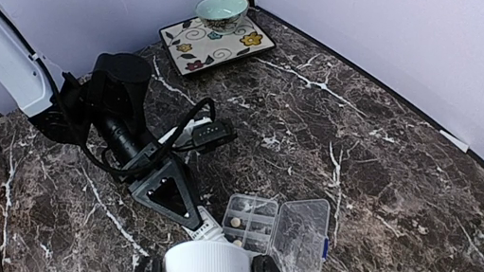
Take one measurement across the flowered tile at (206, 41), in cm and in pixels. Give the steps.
True span ≈ 20.6 cm
Edges: (168, 53), (256, 26)
Span in the image = √((256 − 168)² + (53 − 26)²) = 92 px
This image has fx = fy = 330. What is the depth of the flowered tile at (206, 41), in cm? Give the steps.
Distance = focal length × true span ÷ span in the image = 330 × 20.6 ÷ 92 = 73.9 cm
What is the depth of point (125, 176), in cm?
34.9
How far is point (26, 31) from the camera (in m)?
0.627
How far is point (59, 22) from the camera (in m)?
0.657
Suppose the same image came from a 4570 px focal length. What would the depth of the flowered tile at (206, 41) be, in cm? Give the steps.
Distance = focal length × true span ÷ span in the image = 4570 × 20.6 ÷ 92 = 1023.3 cm
